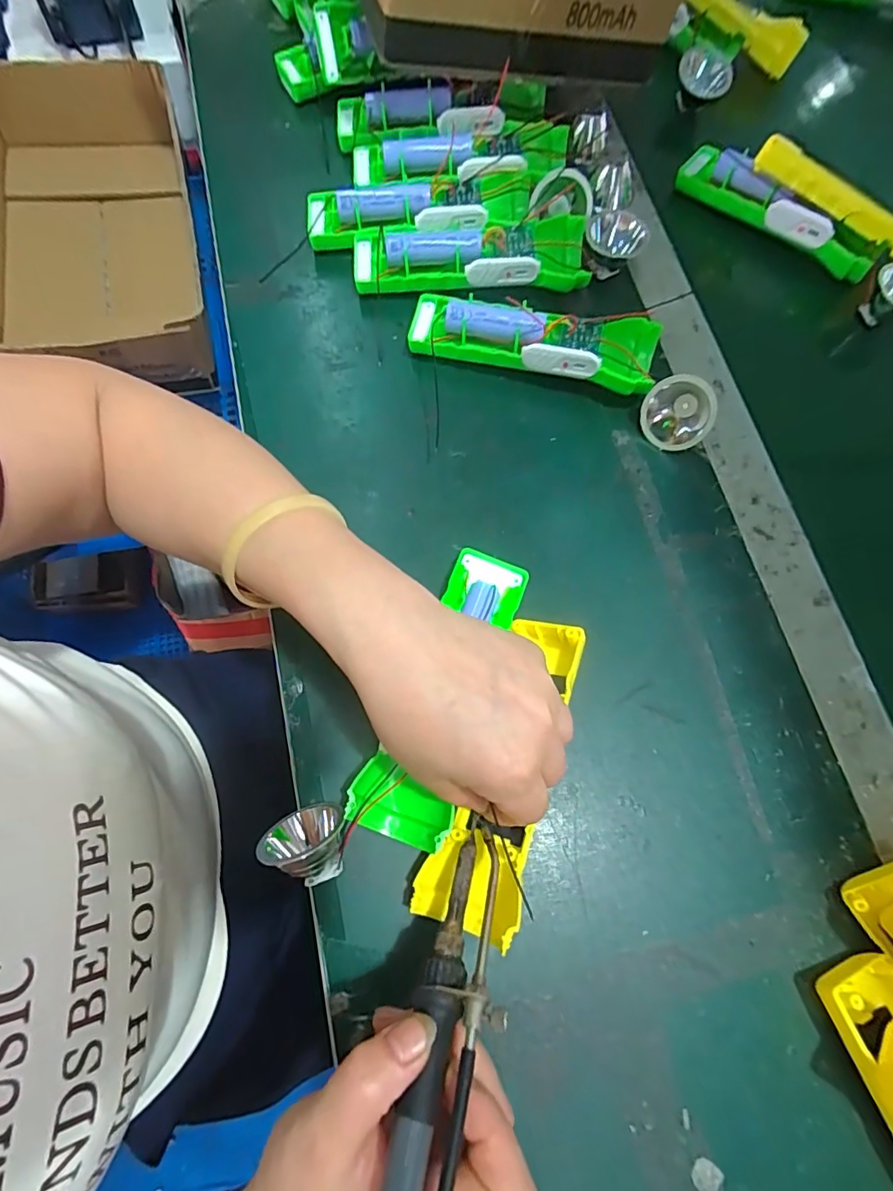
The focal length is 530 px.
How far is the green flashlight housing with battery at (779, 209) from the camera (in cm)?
40.4
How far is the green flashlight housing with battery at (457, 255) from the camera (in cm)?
37.4
